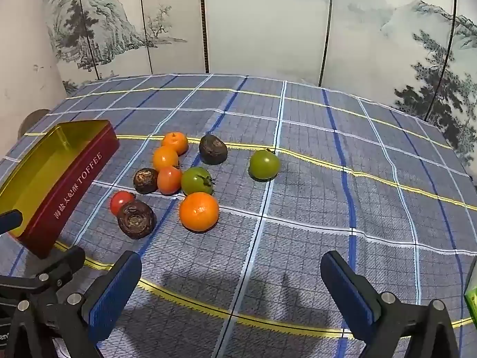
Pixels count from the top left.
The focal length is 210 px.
- If the goal is to get the red tomato at (123,197) farther from the photo's vertical midline, should I tap its left or right side?
Options: right | left
- right
- Which way would a fan aimed from the big orange at (198,212) at the red tomato at (123,197) push the air, left or right as seen by the camera?
Options: left | right
- left
